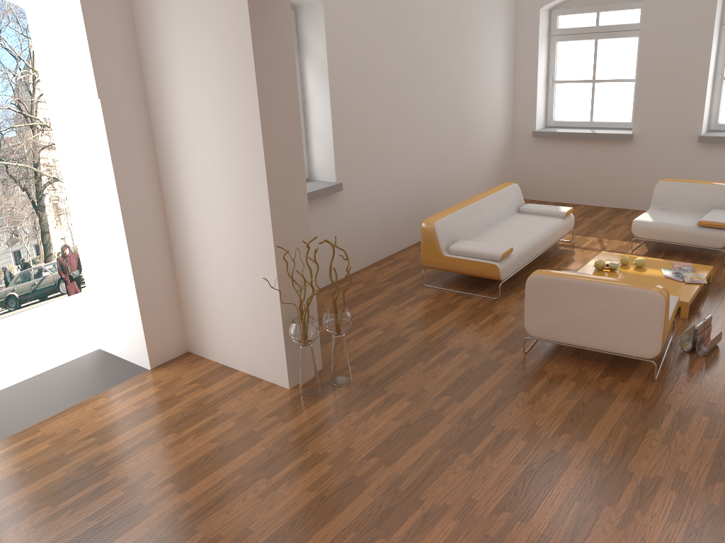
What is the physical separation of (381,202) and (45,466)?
165 inches

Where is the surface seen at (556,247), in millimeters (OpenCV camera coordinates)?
(2162, -265, 7009)

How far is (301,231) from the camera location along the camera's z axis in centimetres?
421

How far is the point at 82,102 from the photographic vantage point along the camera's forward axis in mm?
4250

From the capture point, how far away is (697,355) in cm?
448

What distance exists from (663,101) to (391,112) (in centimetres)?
362

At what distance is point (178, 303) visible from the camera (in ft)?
16.0

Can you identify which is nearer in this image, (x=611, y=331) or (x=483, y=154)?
(x=611, y=331)

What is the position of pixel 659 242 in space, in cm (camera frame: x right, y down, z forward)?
(308, -30, 650)

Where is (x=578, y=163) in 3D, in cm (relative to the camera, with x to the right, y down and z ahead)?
(298, -149, 864)

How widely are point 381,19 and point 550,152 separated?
11.9 ft

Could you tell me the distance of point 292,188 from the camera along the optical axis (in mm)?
4073

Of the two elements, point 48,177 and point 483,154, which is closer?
point 48,177

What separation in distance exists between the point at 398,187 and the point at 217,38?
11.5 ft

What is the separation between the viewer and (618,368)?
172 inches

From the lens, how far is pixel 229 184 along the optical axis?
4105mm

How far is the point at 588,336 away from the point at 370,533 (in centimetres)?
214

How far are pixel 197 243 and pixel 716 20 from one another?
6508 millimetres

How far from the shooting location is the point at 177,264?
15.6ft

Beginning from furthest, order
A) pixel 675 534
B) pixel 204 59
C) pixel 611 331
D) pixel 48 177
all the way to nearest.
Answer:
pixel 48 177
pixel 611 331
pixel 204 59
pixel 675 534

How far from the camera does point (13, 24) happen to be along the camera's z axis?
18.3ft

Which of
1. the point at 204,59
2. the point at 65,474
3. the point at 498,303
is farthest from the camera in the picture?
the point at 498,303

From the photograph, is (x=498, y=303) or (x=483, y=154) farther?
(x=483, y=154)
